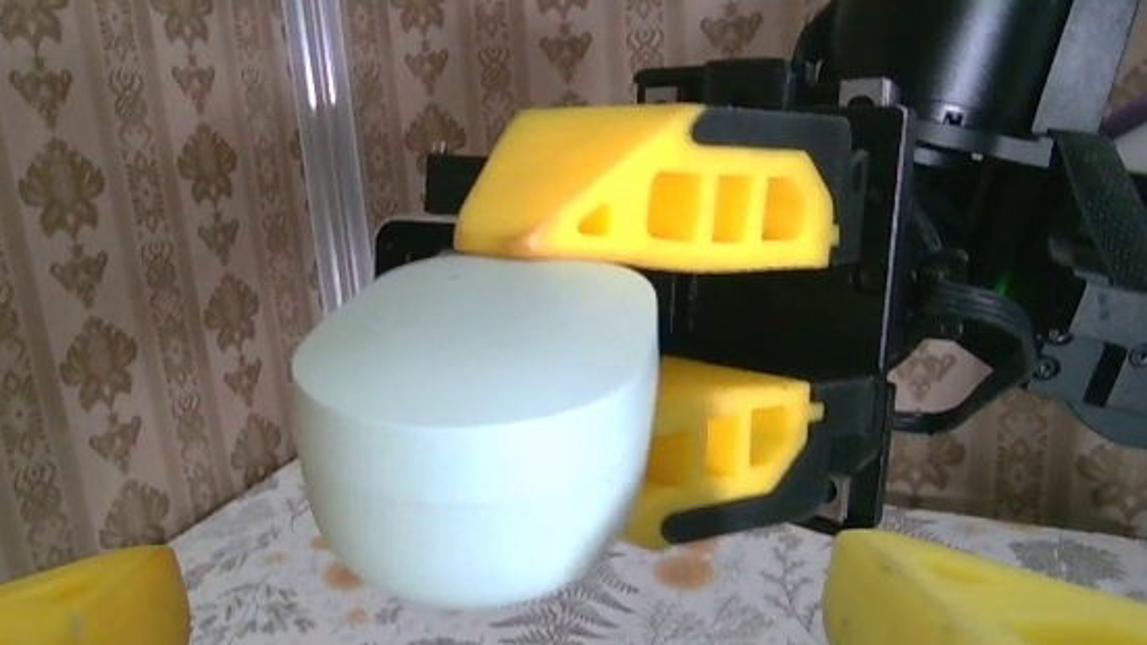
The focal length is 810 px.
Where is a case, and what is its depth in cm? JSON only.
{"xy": [471, 429], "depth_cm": 7.7}
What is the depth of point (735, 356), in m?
0.17
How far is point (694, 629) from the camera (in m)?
0.50
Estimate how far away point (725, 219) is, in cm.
13.1
